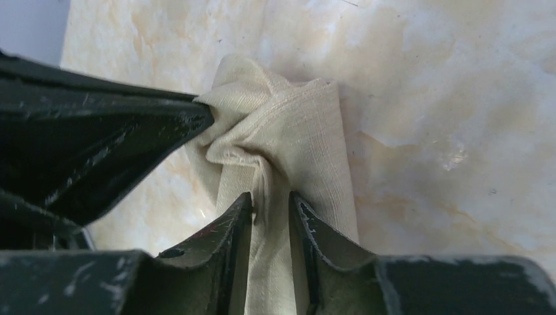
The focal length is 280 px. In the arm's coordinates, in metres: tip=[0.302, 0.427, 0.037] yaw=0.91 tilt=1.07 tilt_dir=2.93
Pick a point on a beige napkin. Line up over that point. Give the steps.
Beige napkin: at (269, 151)
Spot straight below the gripper: (270, 198)
Error right in the picture ≈ 0.010 m
Error up in the picture ≈ 0.024 m
Picture right, in the arm's axes = (cos(yaw), sin(yaw)) = (cos(0.91), sin(0.91)) = (0.614, 0.790)
Picture up, in the arm's axes = (-sin(yaw), cos(yaw)) = (-0.790, 0.614)
Move = error right × picture right + error up × picture up = 0.010 × (0.614, 0.790) + 0.024 × (-0.790, 0.614) = (-0.013, 0.023) m
Goal = tip + move = (0.302, 0.427) + (-0.013, 0.023) = (0.289, 0.450) m
Distance to move = √((-0.013)² + 0.023²) = 0.026 m
Lined up before the move (within 0.02 m)? 0.026 ≥ 0.02, so no
